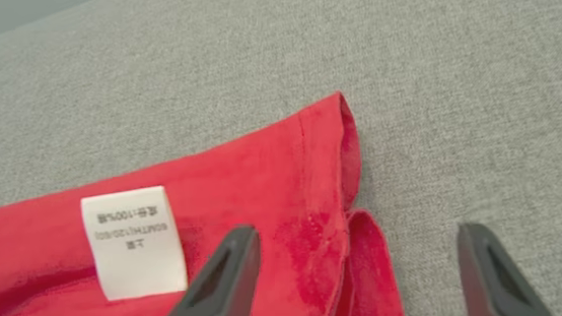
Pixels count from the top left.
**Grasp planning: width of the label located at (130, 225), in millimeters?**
26 mm.

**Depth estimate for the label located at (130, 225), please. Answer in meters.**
0.144 m.

